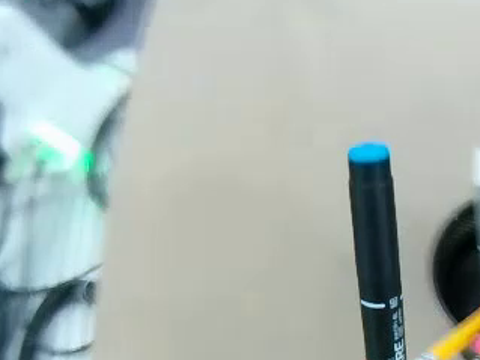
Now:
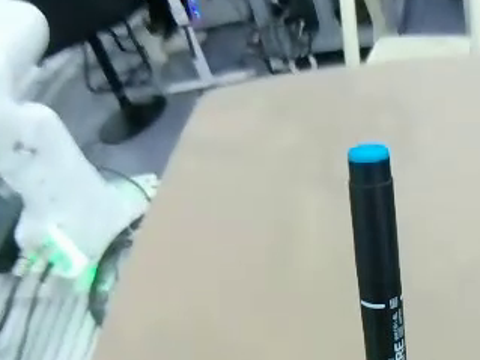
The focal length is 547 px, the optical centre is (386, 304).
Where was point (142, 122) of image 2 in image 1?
[99, 21]
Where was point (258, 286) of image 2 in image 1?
[267, 120]
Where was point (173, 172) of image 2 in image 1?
[156, 35]
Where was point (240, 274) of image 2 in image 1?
[245, 113]
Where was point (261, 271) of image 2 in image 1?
[267, 105]
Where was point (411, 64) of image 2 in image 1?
out of view
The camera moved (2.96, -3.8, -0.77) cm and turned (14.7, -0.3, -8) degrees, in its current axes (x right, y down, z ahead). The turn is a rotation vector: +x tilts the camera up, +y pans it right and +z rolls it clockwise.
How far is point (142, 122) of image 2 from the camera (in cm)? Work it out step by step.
Same point in image 1: (99, 21)
Lens distortion: too large to triangulate
Depth by eye: about 233.3 cm
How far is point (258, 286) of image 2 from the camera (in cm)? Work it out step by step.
Same point in image 1: (267, 120)
Lens distortion: too large to triangulate
Depth by eye: about 48.9 cm
